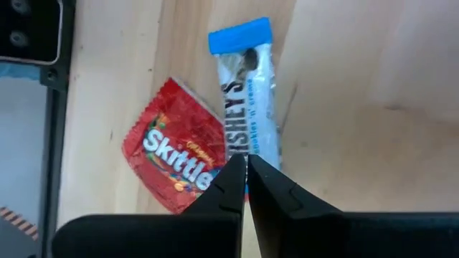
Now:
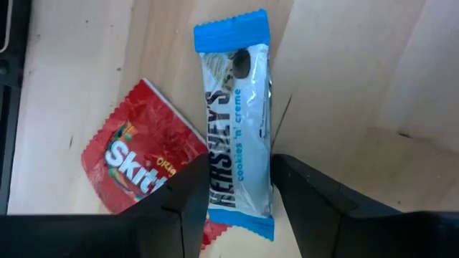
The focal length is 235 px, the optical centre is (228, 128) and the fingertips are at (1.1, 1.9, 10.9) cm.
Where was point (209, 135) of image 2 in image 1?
[226, 120]
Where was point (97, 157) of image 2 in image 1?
[136, 144]
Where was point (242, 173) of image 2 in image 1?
[258, 146]
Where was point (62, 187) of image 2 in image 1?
[106, 172]
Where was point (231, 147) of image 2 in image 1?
[247, 126]
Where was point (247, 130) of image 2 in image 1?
[259, 110]
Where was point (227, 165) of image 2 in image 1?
[244, 142]
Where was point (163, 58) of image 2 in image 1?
[188, 58]
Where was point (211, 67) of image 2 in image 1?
[226, 63]
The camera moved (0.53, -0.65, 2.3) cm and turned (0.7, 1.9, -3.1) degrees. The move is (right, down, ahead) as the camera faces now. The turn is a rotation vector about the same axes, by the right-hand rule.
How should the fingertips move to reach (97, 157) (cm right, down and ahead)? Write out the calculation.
Same point in image 1: (136, 144)
Lens distortion: small
Corrected for the turn = (136, 144) rotated by (-0.7, -1.9, 3.1) degrees = (126, 142)
Parallax in x = 126 - 97 = 29 px
Pixels from centre = 126 - 228 = -102 px
Depth = (focal length * move right - pixels from centre * move ahead) / parallax = (235 * 0.53 - (-102) * 2.3) / 29 = (124.55 - (-234.6)) / 29 = 359.15 / 29 = 12.4 cm
Right of the camera = (x - centre x) * depth / focal length = (97 - 228) * 12.4 / 235 = -6.9 cm
Down from the camera = (y - centre y) * depth / focal length = (157 - 128) * 12.4 / 235 = 1.5 cm
From the fingertips = (right, down, depth) - fingertips = (-6.9, 1.5, 12.4) - (1.1, 1.9, 10.9) = (-8.0, -0.4, 1.5) cm
If I closed now, would that point be between the fingertips? no
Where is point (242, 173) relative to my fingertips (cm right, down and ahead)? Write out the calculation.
Same point in image 1: (258, 146)
Lens distortion: small
Corrected for the turn = (258, 146) rotated by (-0.7, -1.9, 3.1) degrees = (249, 150)
Parallax in y = 150 - 173 = -23 px
Pixels from centre = 150 - 128 = 22 px
Depth = (focal length * move down - pixels from centre * move ahead) / parallax = (235 * (-0.65) - 22 * 2.3) / (-23) = (-152.75 - 50.6) / (-23) = -203.35 / (-23) = 8.8 cm
Right of the camera = (x - centre x) * depth / focal length = (242 - 228) * 8.8 / 235 = 0.5 cm
Down from the camera = (y - centre y) * depth / focal length = (173 - 128) * 8.8 / 235 = 1.7 cm
From the fingertips = (right, down, depth) - fingertips = (0.5, 1.7, 8.8) - (1.1, 1.9, 10.9) = (-0.6, -0.2, -2.1) cm
If I closed now, would that point be between the fingertips? yes
